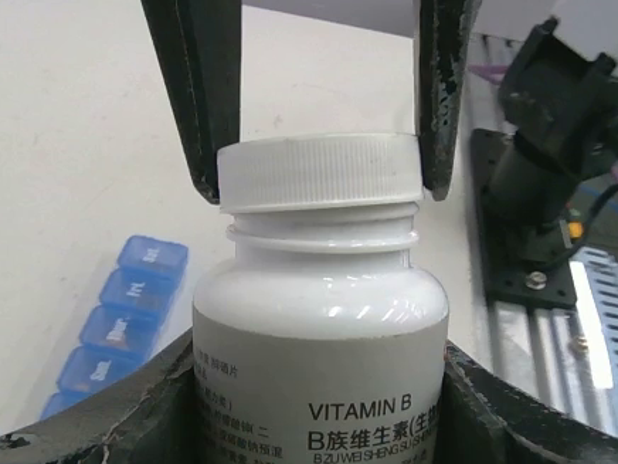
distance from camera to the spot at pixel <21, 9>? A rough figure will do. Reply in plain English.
Looking through the camera, the spot at pixel <21, 9> is about 0.57 m away.
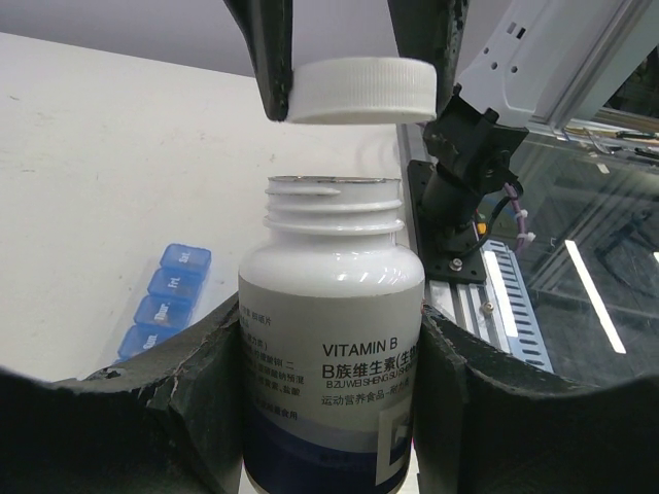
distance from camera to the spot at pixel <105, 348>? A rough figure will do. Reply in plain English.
Looking through the camera, the spot at pixel <105, 348> is about 0.31 m away.
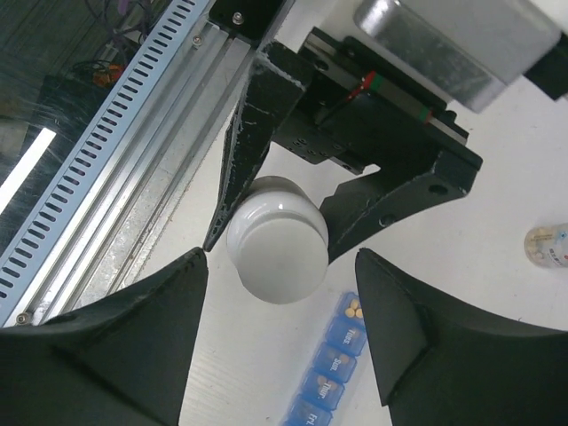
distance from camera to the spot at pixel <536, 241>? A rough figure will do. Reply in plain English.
Looking through the camera, the spot at pixel <536, 241> is about 0.40 m away.
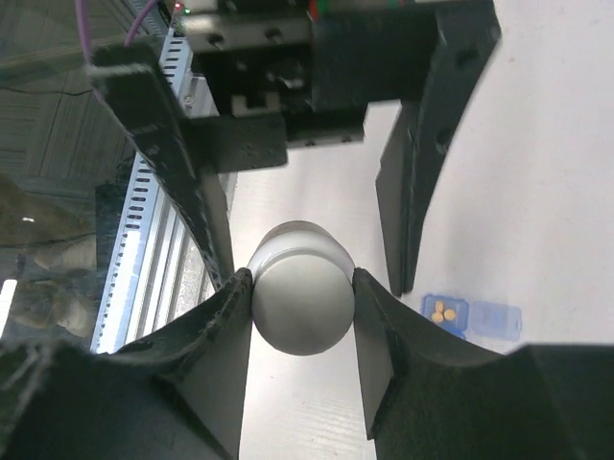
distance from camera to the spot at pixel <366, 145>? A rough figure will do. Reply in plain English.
Looking through the camera, the spot at pixel <366, 145> is about 0.39 m away.
